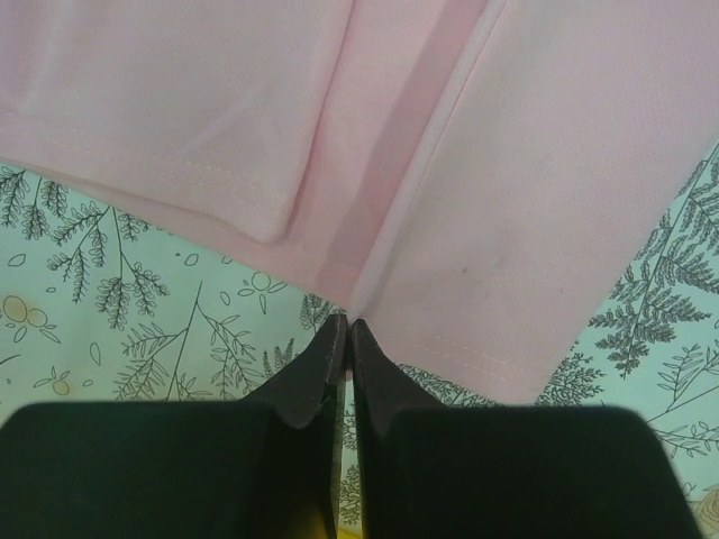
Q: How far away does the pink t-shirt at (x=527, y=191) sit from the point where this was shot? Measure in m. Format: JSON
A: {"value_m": 0.156}
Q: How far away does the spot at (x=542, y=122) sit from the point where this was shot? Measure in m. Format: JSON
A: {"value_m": 0.149}
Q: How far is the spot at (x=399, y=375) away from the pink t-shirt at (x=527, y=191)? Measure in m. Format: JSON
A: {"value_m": 0.096}
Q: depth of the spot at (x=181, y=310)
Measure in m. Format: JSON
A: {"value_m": 0.187}
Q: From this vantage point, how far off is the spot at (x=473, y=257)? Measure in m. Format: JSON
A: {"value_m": 0.164}
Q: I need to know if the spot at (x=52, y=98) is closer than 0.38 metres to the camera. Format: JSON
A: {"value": true}
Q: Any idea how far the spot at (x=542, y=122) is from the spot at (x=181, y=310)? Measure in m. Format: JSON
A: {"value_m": 0.157}
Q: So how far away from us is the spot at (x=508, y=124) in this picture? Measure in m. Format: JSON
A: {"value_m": 0.149}
